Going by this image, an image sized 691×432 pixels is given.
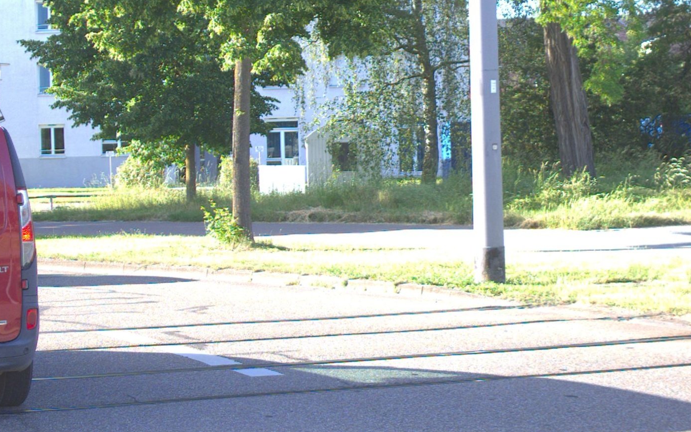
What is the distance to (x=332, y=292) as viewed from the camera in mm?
18866

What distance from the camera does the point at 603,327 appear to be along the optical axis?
14743 mm

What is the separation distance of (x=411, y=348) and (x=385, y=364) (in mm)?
1015

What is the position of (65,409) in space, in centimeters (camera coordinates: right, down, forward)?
(-171, 118, 1039)

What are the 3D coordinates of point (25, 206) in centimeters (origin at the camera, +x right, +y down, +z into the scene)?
(-181, -5, 957)

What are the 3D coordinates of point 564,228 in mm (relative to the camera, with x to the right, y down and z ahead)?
(3721, 216, 29004)

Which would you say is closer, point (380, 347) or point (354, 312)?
point (380, 347)

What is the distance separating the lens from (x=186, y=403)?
35.3ft

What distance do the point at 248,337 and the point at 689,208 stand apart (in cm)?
1741

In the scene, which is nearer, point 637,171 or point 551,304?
point 551,304

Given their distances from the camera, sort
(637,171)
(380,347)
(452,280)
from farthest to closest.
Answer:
(637,171) → (452,280) → (380,347)

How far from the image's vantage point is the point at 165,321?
15731 mm

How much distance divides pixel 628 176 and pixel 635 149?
246 inches

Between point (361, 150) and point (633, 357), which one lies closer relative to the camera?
point (633, 357)

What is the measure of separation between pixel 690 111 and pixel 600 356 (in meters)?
31.8

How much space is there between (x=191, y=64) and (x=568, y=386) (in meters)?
29.3

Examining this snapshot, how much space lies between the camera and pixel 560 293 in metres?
17.7

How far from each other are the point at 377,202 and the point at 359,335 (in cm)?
1929

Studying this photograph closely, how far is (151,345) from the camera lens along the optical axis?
45.7 ft

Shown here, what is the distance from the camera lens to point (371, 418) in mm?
9900

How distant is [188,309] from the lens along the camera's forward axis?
55.4 ft

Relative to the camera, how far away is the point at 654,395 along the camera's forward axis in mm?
10744

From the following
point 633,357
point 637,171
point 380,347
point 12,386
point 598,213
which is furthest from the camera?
point 637,171
